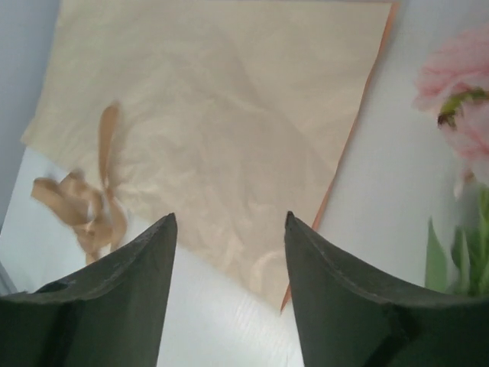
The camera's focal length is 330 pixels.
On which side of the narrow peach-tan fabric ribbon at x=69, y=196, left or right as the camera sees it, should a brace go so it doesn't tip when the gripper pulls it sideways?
Right
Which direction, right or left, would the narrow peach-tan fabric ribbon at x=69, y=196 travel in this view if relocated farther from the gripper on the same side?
Left
